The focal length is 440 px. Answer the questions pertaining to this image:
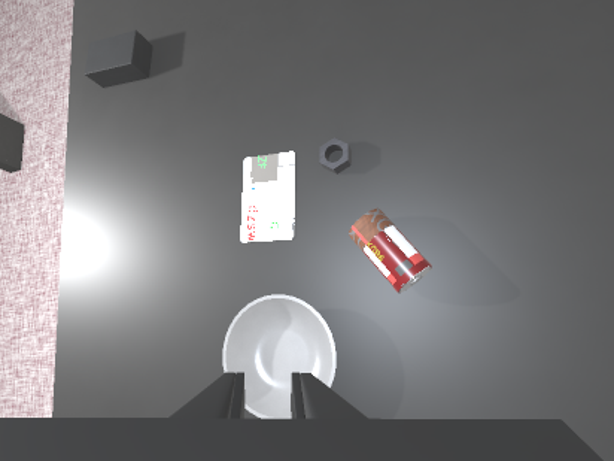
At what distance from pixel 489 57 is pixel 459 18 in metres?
0.048

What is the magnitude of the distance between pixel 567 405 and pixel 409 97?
262 mm

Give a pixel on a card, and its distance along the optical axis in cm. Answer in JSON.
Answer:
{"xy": [268, 197], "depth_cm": 41.5}

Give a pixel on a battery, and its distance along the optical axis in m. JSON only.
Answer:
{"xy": [389, 249], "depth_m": 0.337}

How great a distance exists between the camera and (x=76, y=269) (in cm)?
47.1

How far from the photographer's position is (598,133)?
0.343m

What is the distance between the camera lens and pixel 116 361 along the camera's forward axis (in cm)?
42.8

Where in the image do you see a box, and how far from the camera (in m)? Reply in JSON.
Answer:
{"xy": [119, 60], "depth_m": 0.478}

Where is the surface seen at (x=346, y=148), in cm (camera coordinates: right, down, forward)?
(3.3, -7.2, 38.8)

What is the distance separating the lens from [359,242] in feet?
1.156

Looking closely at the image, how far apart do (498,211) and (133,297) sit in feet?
1.140

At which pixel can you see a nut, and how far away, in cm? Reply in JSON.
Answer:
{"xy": [342, 161], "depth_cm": 38.6}

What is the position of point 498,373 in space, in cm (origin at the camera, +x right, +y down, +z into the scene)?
(13.5, 10.2, 32.8)

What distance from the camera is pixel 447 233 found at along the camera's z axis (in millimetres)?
360

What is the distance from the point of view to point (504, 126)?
0.365 m

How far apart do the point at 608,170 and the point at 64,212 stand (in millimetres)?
529

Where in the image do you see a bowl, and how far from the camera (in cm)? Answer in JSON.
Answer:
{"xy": [277, 351], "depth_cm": 37.6}

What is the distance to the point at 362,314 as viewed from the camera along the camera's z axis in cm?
36.6

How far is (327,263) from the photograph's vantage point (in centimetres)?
38.4
